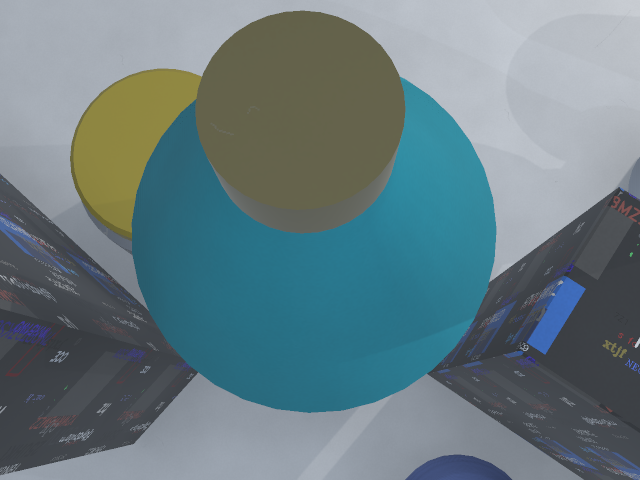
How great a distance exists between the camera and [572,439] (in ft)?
0.964

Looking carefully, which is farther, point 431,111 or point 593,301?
point 593,301

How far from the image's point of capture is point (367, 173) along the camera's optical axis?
0.359 ft

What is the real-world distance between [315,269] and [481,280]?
0.188 feet

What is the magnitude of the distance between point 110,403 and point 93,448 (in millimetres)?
45

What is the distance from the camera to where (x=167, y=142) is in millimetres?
181

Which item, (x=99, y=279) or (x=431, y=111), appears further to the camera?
(x=99, y=279)

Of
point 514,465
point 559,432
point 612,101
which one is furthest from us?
point 612,101

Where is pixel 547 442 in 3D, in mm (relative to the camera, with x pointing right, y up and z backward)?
(102, -91, -351)

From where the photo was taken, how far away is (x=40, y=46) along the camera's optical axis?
450 mm

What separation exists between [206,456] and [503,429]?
0.154 meters

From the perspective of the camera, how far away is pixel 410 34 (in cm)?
44.8

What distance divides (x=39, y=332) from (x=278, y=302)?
0.227ft

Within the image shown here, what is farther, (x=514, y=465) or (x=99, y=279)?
(x=514, y=465)

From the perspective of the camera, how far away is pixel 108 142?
0.325 m

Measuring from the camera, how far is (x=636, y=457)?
0.242 metres

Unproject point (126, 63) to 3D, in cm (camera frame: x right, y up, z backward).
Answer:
(-11.1, 10.1, -44.7)

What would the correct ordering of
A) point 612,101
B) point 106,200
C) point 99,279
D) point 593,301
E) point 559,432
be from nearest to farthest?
point 593,301 → point 559,432 → point 106,200 → point 99,279 → point 612,101

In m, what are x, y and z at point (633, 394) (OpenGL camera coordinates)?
(0.083, -0.041, -0.207)

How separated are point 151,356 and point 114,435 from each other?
0.234ft

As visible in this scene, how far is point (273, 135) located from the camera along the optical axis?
0.363 ft

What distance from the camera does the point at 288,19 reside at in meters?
0.114

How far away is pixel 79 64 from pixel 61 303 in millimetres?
265
